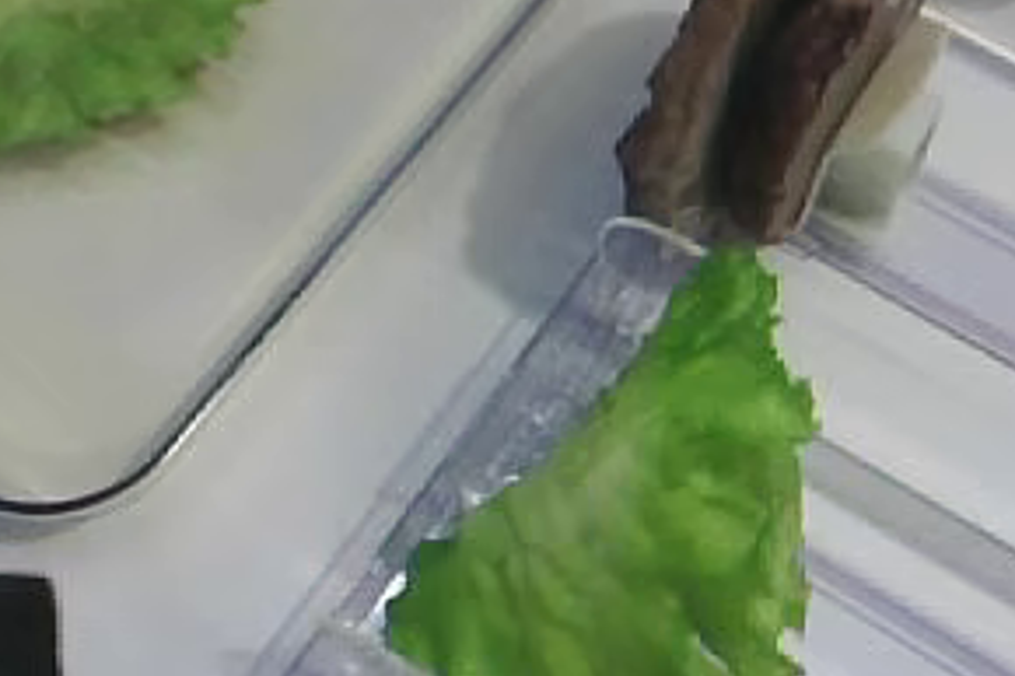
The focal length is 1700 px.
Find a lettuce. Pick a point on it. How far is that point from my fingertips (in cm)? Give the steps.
Where the fingertips would meet: at (647, 672), depth ≈ 12.2 cm
Lettuce: at (617, 600), depth ≈ 32.4 cm
Ahead = object depth − fingertip depth = 32.4 − 12.2 = 20.2 cm
Right of the fingertips ≈ -0.6 cm
Down from the fingertips ≈ 2.8 cm
Total distance = √(ahead² + right² + down²) = √(20.2² + (-0.6)² + 2.8²) = 20.4 cm
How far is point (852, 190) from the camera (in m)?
0.40
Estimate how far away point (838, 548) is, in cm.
38.3
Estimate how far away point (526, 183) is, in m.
0.42
